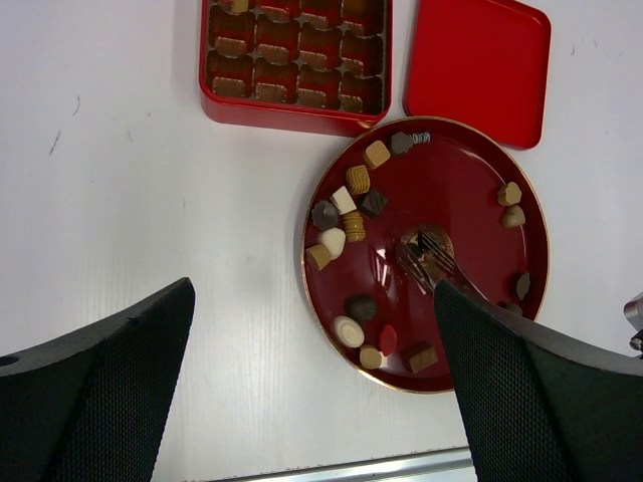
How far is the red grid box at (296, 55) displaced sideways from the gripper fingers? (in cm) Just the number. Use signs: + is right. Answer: -2.1
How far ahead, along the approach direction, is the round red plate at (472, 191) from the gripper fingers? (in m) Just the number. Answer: 0.266
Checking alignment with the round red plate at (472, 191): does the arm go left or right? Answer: right
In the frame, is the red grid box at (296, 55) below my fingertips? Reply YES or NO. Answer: NO.
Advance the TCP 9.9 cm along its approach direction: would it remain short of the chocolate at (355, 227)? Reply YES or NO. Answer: YES.
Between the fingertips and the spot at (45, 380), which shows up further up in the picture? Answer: The fingertips.
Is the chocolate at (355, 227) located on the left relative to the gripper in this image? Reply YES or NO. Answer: NO.
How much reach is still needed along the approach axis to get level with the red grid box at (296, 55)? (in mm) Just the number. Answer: 340
